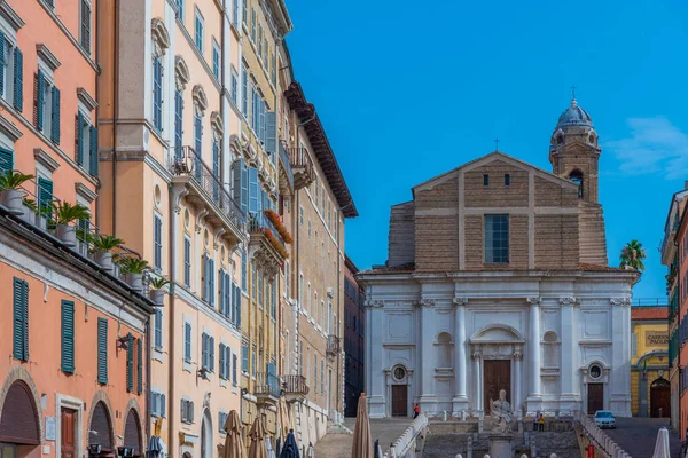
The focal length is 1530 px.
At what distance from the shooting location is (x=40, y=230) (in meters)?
21.4

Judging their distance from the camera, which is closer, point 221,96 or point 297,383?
point 221,96

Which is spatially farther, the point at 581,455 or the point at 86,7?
the point at 581,455

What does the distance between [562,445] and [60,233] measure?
54.7 metres

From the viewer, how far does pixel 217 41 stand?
41656mm

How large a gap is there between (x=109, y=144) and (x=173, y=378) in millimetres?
5798

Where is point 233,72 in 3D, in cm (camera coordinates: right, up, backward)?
(-319, 451, -4409)

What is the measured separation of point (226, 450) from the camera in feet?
115

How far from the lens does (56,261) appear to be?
22719 mm

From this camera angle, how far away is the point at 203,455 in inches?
1547

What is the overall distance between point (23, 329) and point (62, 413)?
2581mm

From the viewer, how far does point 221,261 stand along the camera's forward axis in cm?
4162

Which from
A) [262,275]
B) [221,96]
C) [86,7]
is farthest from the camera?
[262,275]

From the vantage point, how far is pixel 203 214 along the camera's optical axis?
38.1 metres

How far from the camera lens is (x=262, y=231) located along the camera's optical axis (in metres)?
47.9

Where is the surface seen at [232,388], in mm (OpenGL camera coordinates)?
(-3181, -4552, -43531)

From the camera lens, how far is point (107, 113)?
31734 mm

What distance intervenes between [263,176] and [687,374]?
2516 centimetres

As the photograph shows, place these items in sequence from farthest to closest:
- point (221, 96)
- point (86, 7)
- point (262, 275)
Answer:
point (262, 275)
point (221, 96)
point (86, 7)

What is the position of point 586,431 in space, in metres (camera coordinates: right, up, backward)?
(10.94, -9.13, -69.00)

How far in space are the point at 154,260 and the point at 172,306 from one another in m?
2.14

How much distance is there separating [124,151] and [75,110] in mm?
2650
